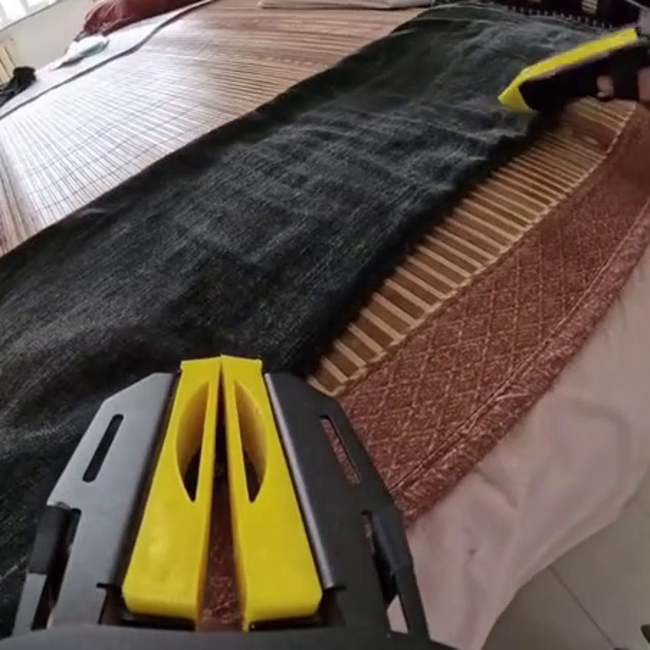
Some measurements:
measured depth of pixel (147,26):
1318 mm
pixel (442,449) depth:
225 mm
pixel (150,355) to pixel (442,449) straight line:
199 mm
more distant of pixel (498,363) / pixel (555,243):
pixel (555,243)
